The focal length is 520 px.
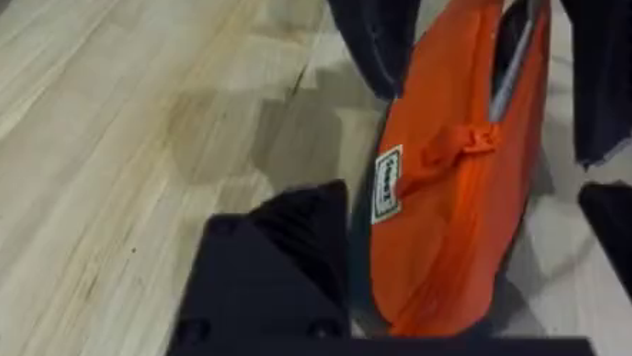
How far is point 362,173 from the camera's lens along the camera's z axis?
0.30 m

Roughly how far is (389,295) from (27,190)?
0.617 feet

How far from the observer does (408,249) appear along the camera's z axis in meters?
0.22

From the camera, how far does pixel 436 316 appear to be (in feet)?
0.72

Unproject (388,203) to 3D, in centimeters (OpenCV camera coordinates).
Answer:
(3.3, 1.2, 23.8)

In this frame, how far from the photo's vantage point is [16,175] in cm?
27.7

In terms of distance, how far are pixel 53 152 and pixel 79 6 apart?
0.12 m

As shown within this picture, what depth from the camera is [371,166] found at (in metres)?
0.30

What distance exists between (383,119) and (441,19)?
0.08 m

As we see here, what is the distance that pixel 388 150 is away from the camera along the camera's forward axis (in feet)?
0.84

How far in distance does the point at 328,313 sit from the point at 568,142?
29.0 cm

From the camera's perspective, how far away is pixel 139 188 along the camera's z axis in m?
0.28

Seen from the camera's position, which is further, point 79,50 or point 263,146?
point 79,50

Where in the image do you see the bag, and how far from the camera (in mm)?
[458,165], 199 mm

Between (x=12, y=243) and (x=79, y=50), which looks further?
(x=79, y=50)

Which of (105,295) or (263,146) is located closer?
(105,295)

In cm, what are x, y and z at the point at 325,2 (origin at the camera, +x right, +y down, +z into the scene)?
(0.7, -13.5, 39.4)

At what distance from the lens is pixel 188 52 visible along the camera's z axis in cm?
34.4
